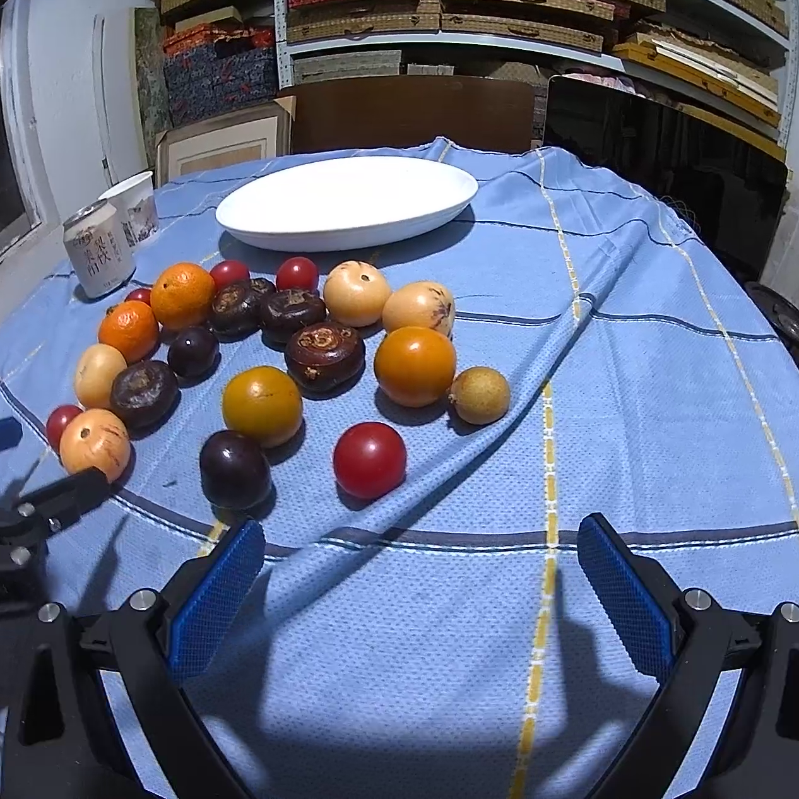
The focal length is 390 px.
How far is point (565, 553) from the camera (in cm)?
13.8
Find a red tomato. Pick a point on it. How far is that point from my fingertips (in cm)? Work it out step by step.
Where the fingertips would meet: at (424, 515), depth ≈ 12.9 cm
Red tomato: at (368, 458), depth ≈ 14.3 cm
Ahead = object depth − fingertip depth = 14.3 − 12.9 = 1.4 cm
Right of the fingertips ≈ -2.1 cm
Down from the fingertips ≈ -1.8 cm
Total distance = √(ahead² + right² + down²) = √(1.4² + (-2.1)² + (-1.8)²) = 3.1 cm
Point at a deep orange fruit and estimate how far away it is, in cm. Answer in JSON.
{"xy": [182, 293], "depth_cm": 20.3}
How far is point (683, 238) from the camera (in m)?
0.337
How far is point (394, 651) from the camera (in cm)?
11.5
